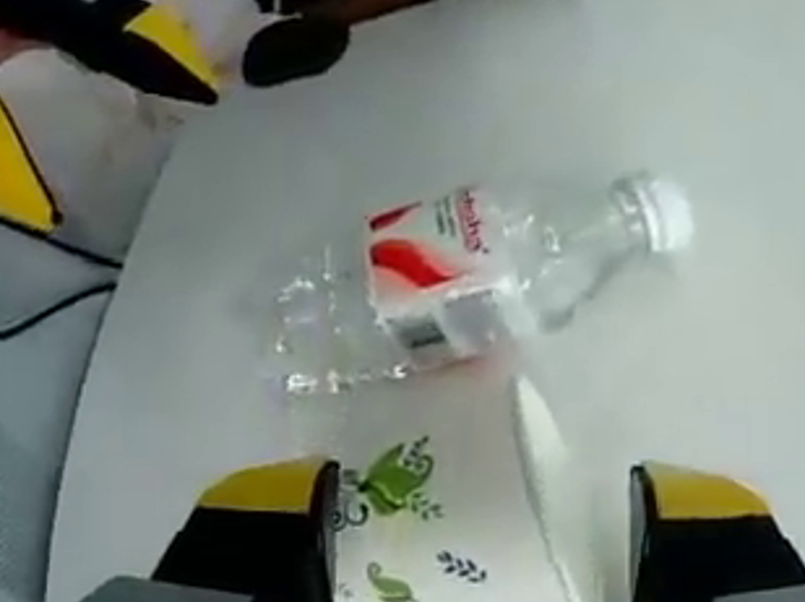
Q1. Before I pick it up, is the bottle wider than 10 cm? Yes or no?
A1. No.

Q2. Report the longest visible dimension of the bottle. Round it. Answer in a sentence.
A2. Measured along its longest side, the bottle is about 16 cm.

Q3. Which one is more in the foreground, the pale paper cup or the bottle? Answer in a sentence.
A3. Of the pale paper cup and the bottle, the shallower in depth is the pale paper cup.

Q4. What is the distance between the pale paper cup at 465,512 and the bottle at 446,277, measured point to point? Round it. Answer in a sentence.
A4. Between the pale paper cup at 465,512 and the bottle at 446,277, the distance is 8 cm.

